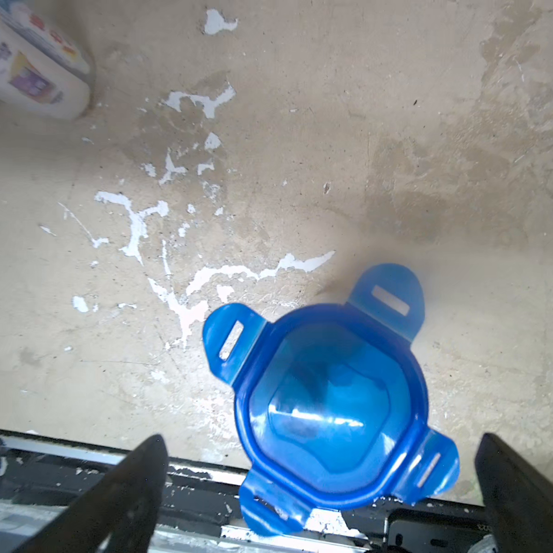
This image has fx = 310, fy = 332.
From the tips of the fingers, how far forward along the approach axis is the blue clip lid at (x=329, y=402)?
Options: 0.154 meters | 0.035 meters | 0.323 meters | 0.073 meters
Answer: 0.035 meters
